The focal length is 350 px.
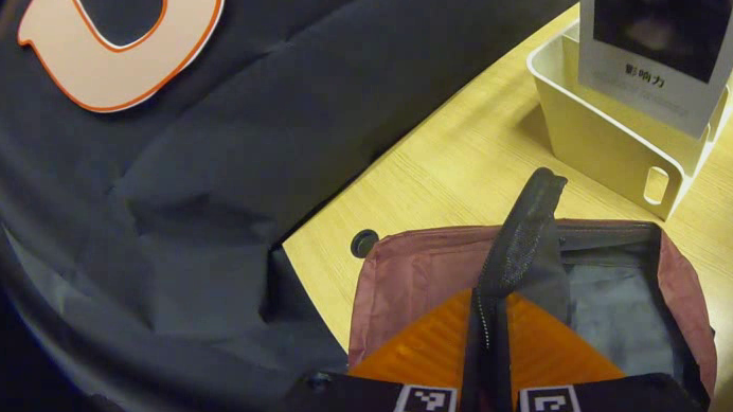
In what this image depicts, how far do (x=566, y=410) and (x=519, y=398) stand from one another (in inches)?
0.50

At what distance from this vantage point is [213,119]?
42.5 centimetres

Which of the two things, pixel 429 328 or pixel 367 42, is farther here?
pixel 367 42

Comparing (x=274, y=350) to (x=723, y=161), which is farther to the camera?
(x=274, y=350)

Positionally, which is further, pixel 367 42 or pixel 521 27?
pixel 521 27

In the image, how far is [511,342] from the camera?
0.314 feet

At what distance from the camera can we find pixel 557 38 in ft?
1.129

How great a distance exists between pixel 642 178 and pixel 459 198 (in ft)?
0.934

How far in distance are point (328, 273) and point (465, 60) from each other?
50.5 centimetres

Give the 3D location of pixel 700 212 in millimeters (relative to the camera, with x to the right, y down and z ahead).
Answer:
(434, 31, 289)

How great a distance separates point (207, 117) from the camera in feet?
1.372

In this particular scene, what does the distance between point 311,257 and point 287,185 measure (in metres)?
0.161

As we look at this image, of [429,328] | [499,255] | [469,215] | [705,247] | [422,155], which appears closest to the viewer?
[429,328]

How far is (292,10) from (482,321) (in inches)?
16.18

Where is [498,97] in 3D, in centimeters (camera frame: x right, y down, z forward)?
(24.5, -23.5, 57.8)

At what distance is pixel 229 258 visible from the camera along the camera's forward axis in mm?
593

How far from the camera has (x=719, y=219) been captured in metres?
0.266

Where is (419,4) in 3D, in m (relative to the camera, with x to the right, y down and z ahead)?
(0.056, -0.327, 0.407)

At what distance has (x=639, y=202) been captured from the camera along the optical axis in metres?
0.345

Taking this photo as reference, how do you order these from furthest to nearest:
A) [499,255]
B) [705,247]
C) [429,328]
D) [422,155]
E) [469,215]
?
[422,155]
[469,215]
[705,247]
[499,255]
[429,328]

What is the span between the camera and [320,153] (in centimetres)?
55.8

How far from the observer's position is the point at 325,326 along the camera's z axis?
58.0cm

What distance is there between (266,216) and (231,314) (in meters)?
0.210
